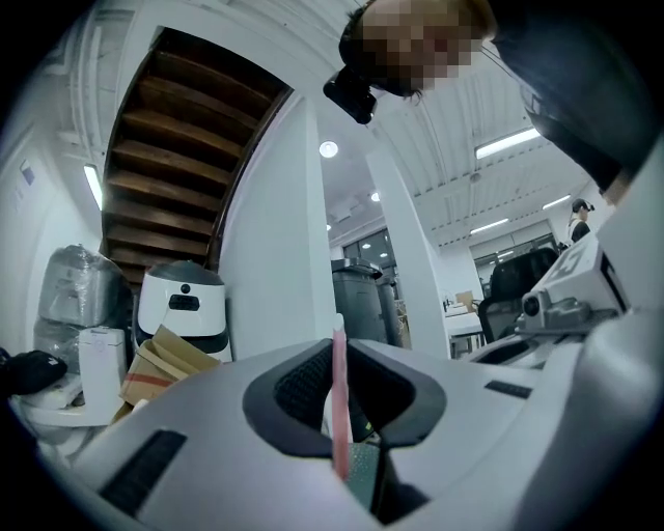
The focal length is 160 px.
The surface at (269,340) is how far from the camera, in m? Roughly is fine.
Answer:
0.6
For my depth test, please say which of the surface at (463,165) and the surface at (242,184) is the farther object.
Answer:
surface at (463,165)
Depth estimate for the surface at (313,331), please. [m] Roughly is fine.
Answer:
0.4
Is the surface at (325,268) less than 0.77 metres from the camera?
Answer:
Yes.
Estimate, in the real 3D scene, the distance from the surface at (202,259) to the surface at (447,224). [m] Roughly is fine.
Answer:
4.7
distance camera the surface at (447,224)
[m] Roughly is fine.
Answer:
3.2
